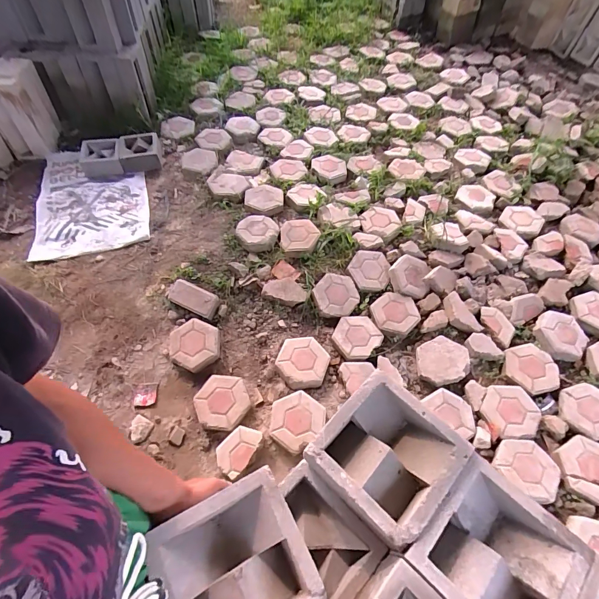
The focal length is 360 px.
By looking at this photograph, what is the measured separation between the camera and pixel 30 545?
0.259 meters

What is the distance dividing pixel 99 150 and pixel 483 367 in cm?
204.1

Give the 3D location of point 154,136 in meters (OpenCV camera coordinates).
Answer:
(-0.751, -0.842, 1.874)

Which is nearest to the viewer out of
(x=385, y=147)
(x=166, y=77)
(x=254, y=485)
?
(x=254, y=485)

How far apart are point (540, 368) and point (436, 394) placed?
17.26 inches

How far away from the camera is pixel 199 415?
1.345 m

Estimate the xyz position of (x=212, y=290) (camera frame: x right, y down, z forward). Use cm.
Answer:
(-37.2, -3.8, 155.5)

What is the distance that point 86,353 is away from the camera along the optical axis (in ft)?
4.758

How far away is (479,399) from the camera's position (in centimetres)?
137.6

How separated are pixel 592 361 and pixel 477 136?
146.3cm

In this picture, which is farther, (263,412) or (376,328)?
(376,328)

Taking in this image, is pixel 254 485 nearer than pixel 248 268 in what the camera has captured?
Yes

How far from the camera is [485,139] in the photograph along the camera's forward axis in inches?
86.80

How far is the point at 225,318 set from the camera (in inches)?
60.36

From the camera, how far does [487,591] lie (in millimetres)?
494

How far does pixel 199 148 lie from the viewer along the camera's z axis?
1.936 meters

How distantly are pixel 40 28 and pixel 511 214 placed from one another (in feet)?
7.663

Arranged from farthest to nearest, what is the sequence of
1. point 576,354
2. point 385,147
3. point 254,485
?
point 385,147 > point 576,354 > point 254,485

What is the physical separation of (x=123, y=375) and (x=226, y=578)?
1123mm

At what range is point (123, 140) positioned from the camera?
6.035 ft

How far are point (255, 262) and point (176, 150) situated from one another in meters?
0.850

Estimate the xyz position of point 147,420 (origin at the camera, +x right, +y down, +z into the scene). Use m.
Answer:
(-0.573, 0.458, 1.367)

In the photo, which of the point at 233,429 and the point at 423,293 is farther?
the point at 423,293
